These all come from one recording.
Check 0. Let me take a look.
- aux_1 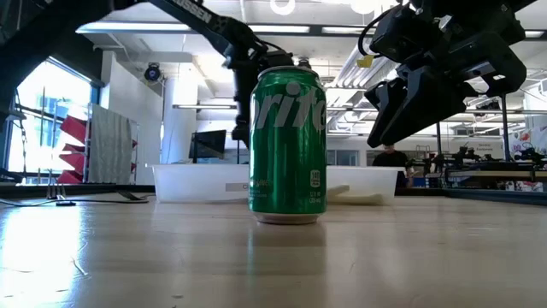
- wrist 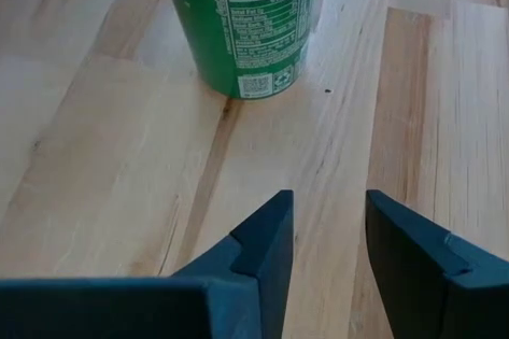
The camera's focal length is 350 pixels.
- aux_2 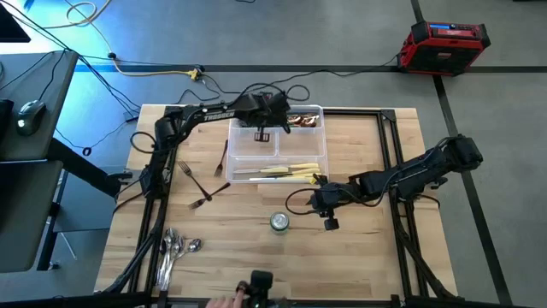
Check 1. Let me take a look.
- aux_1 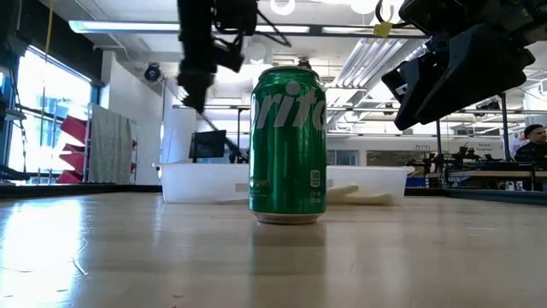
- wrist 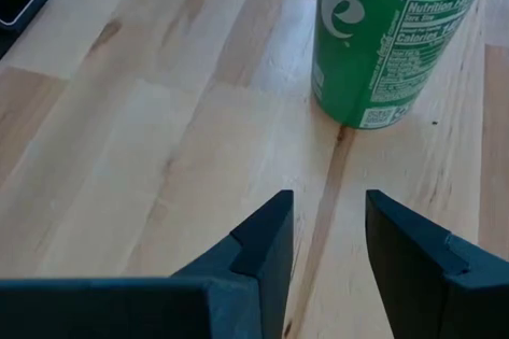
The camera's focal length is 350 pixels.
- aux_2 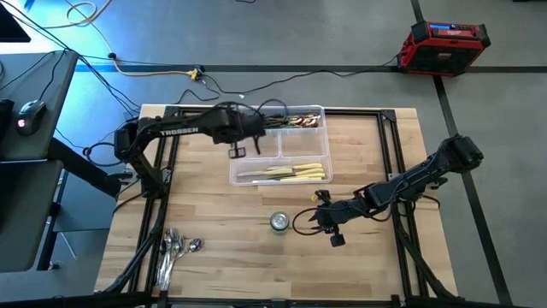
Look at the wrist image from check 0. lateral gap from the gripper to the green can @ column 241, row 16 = Left 3.3 cm
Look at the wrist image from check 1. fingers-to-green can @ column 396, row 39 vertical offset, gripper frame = Up 4.7 cm
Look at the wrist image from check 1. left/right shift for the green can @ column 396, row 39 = Right 2.7 cm
